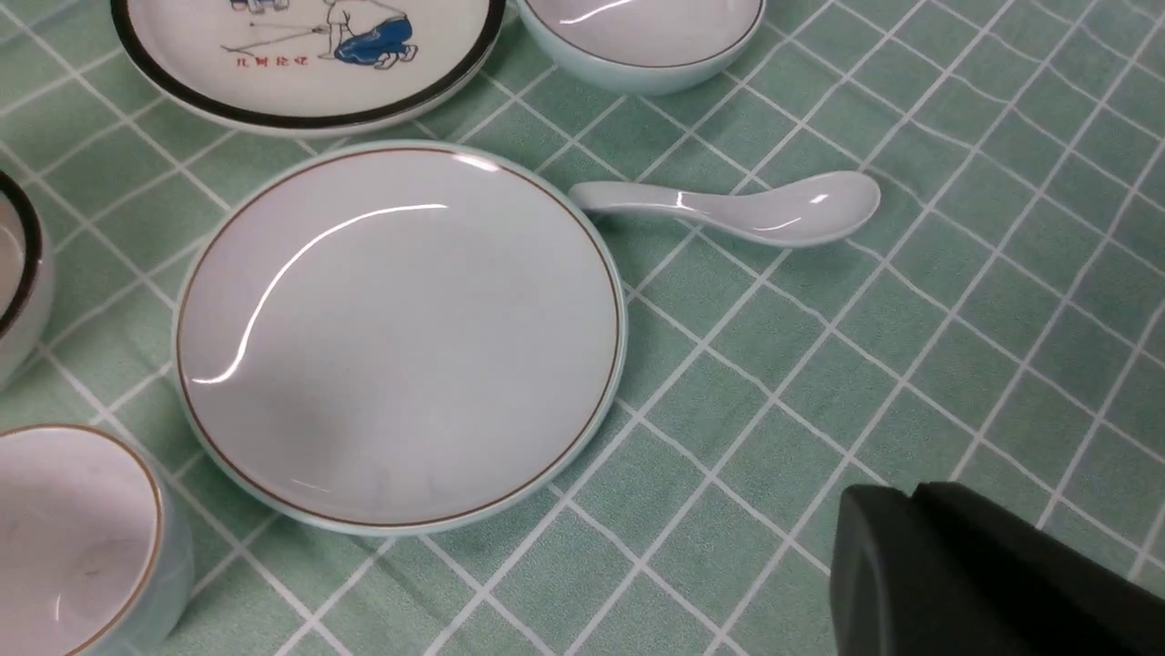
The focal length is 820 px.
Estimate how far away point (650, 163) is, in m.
0.415
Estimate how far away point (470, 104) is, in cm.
41.8
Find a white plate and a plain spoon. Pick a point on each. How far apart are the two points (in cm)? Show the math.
White plate: pixel (402, 326), depth ≈ 35.0 cm
Plain spoon: pixel (803, 215), depth ≈ 38.9 cm
Difference across the image ≈ 18.8 cm
Depth difference = 38.9 - 35.0 = 3.9 cm
Straight-line distance = √(difference across the image² + depth difference²) = √(18.8² + 3.9²) = 19.2 cm
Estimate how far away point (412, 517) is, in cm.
30.2
